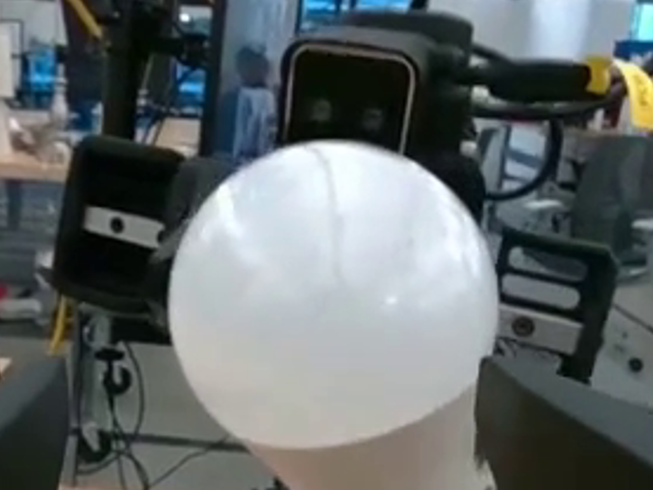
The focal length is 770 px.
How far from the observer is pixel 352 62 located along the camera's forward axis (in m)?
0.279

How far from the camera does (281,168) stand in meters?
0.137

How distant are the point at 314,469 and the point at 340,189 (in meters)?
0.048

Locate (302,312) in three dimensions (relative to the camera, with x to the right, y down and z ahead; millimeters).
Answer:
(-4, 11, 126)

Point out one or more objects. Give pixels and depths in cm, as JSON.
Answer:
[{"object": "bulb", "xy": [333, 302], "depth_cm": 12.6}]

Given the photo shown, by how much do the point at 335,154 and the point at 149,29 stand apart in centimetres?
92.9

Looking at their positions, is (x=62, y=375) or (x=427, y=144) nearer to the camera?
(x=62, y=375)

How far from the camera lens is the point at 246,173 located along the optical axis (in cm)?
13.8

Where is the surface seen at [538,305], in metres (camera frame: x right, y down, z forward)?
(0.066, 0.019, 0.257)

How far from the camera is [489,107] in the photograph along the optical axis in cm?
32.5

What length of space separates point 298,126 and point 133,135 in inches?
29.60

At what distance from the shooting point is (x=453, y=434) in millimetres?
135

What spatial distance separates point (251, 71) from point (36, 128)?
160.7 cm

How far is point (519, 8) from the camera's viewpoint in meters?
5.847

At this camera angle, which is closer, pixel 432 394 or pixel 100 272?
pixel 432 394

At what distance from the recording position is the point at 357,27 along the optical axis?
11.50 inches

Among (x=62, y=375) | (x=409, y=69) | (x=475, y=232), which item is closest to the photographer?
(x=62, y=375)

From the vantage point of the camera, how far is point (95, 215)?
29.8cm
